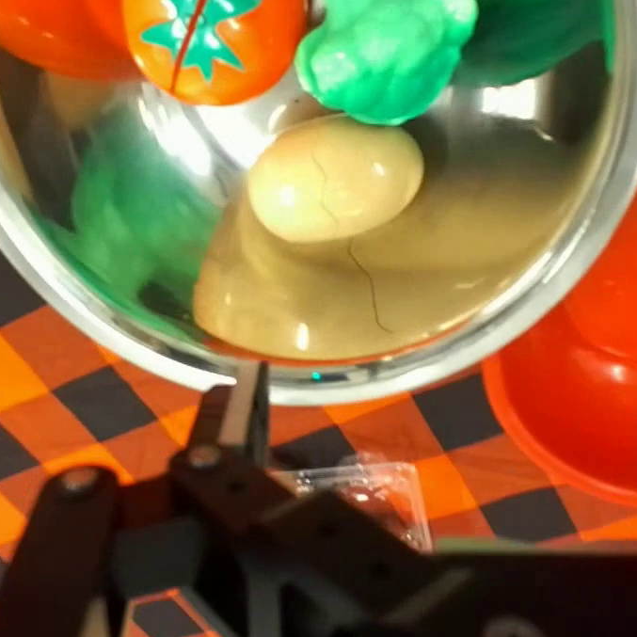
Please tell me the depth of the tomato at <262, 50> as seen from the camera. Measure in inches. 8.7 in
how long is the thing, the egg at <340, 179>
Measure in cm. 6.4 cm
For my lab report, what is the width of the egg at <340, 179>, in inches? 1.7 in
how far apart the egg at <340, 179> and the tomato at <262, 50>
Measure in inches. 1.9 in
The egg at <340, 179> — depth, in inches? 9.3 in
